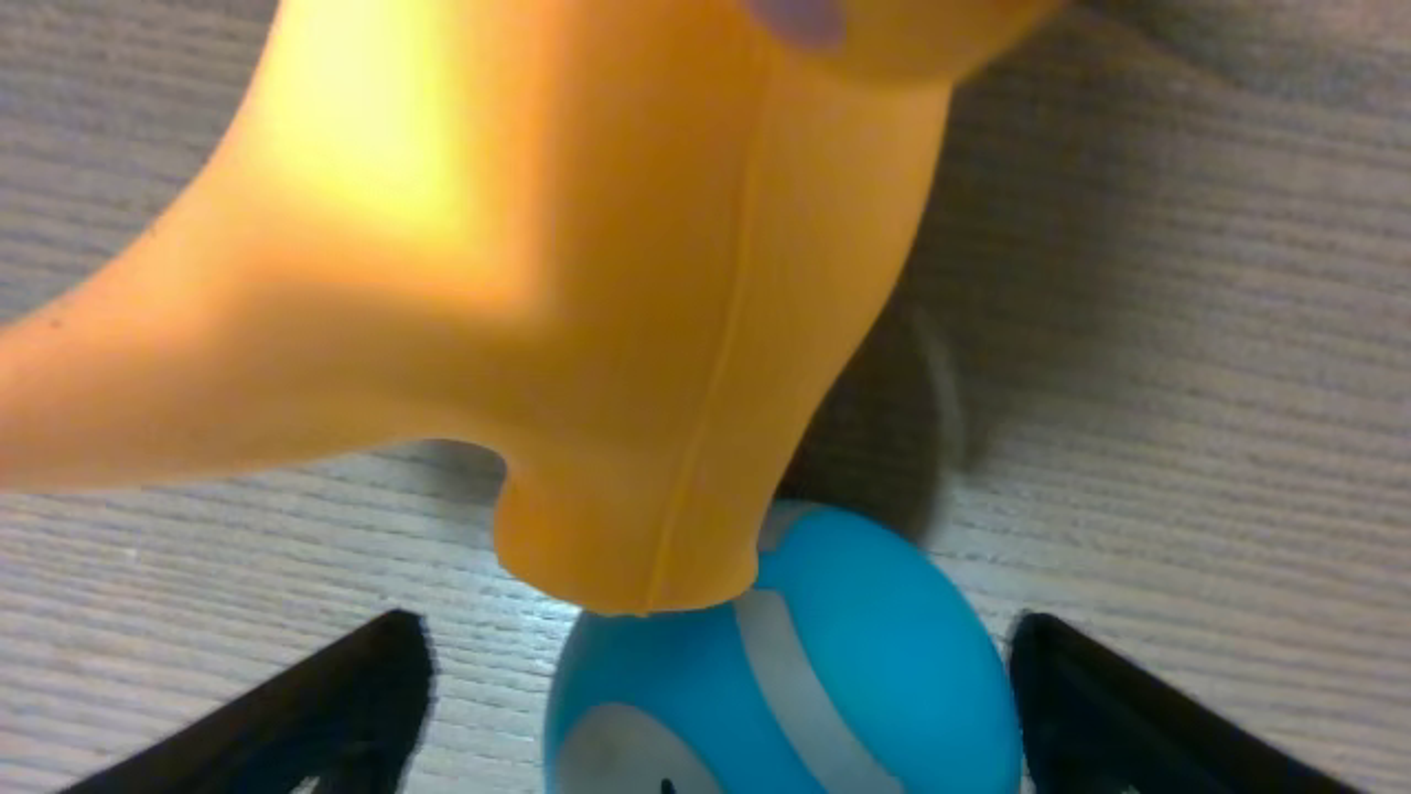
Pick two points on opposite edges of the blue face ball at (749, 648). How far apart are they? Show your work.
Physical size ≈ 4.9 cm
Endpoints: (565, 648), (995, 648)
Size in the image = 995 − 565 = 430 px
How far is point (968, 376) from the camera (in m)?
0.109
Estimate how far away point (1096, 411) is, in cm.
11.0
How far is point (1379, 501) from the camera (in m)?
0.113
